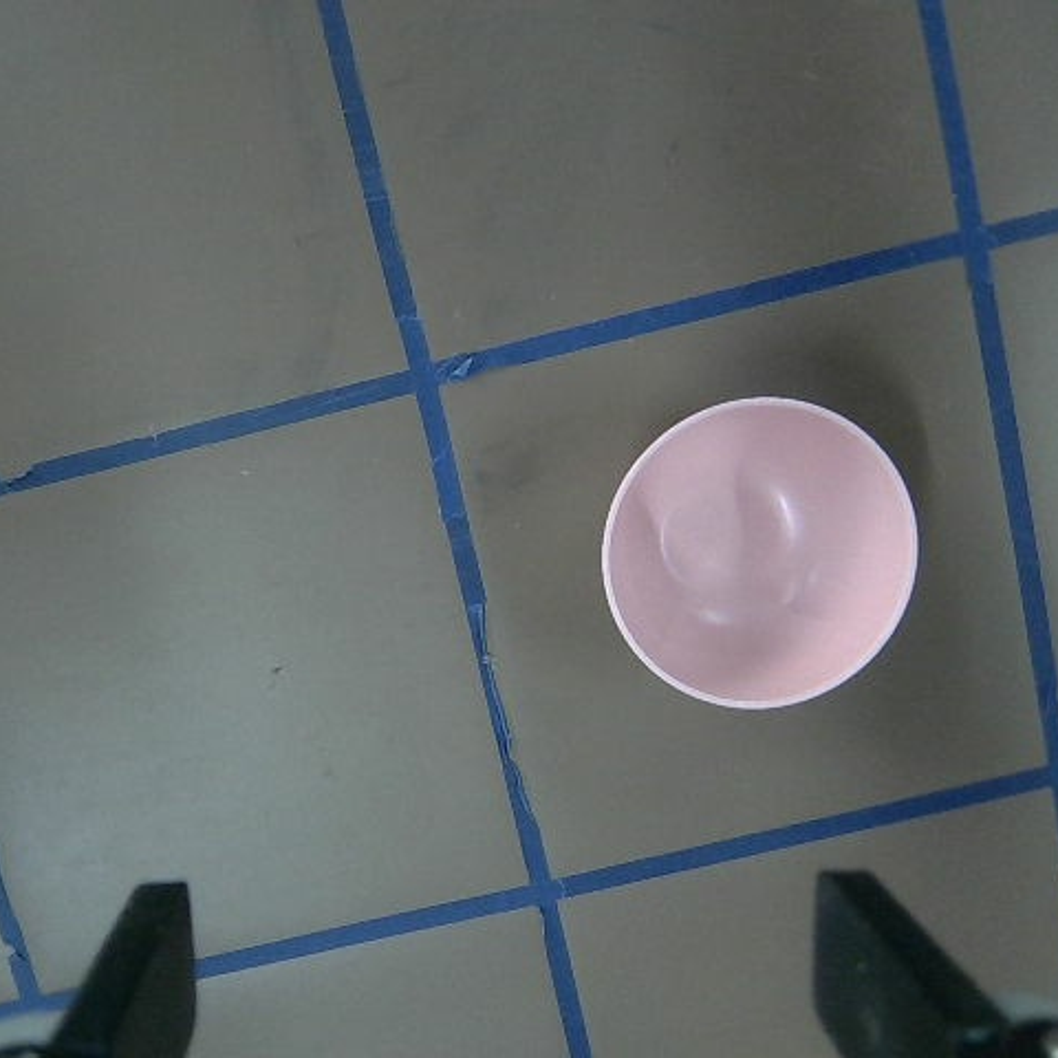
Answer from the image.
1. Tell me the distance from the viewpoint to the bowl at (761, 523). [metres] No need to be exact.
0.43 metres
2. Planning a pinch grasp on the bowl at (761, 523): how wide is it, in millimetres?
118 millimetres
